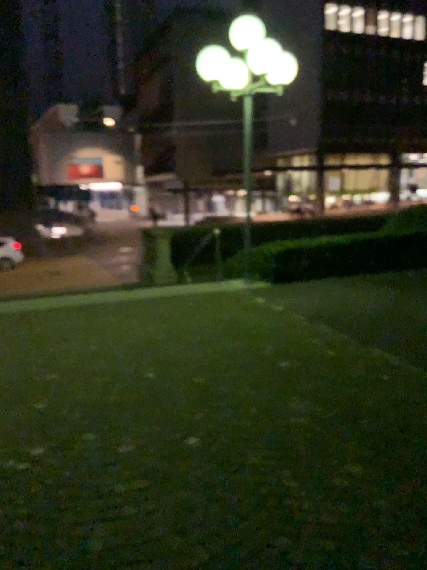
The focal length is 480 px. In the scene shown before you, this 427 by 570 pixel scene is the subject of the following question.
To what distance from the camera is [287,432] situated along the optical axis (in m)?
3.12

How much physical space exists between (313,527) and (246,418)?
44.5 inches

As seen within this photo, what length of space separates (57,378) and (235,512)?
7.68 feet

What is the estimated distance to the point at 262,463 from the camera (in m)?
2.78

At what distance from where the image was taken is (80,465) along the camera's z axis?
111 inches

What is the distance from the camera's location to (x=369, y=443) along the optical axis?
2967 mm

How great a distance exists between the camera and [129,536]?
7.25 feet

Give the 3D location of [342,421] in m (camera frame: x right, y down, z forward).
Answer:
(0.88, 0.96, 3.26)

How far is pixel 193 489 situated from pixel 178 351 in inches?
92.0

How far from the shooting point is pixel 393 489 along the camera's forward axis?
250 cm

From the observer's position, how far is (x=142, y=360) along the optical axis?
460cm

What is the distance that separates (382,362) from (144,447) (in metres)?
2.38

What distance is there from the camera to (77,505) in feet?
8.02

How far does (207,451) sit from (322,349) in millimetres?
2150

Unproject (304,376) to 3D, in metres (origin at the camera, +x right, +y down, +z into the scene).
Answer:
(0.77, 0.82, 4.06)

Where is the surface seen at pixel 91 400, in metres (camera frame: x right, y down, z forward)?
(-0.93, 0.93, 3.70)

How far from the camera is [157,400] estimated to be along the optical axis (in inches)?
145
